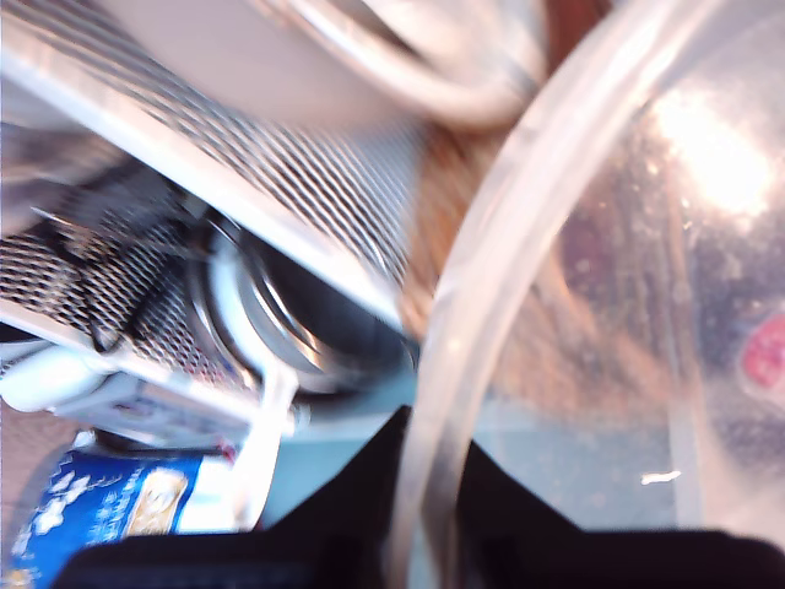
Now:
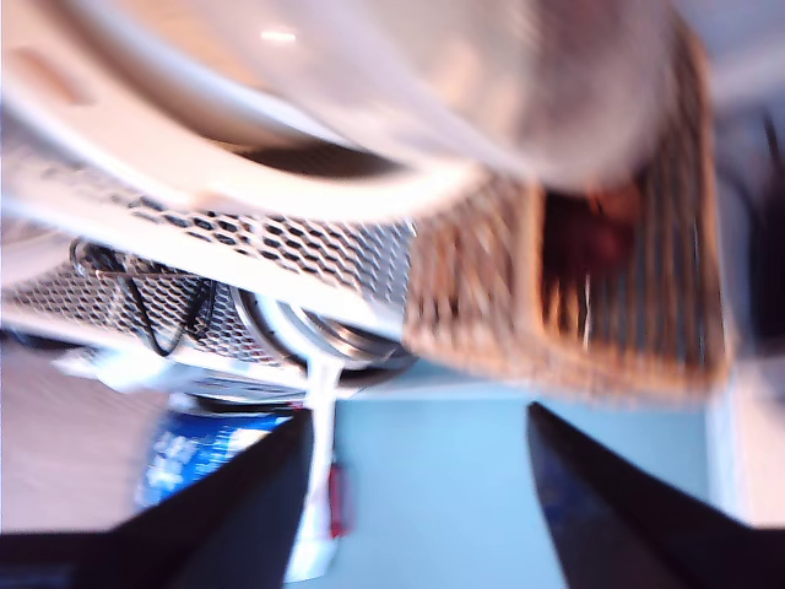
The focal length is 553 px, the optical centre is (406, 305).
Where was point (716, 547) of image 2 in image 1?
on the gripper
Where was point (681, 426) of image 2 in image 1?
hidden
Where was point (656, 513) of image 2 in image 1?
on the gripper
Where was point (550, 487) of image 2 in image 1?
on the gripper
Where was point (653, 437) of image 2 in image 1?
hidden
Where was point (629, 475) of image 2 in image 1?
on the gripper
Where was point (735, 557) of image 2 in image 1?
on the gripper
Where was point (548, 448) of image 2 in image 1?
on the gripper
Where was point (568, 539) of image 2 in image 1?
on the gripper
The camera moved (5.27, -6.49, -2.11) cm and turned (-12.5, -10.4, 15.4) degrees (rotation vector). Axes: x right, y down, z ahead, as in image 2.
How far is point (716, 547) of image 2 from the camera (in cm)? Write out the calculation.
Same point in image 1: it moves with the camera, so can't triangulate
Depth by eye ~ 6.4 cm
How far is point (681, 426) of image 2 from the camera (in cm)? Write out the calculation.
Same point in image 1: hidden, so can't triangulate
Depth by eye ~ 44.5 cm
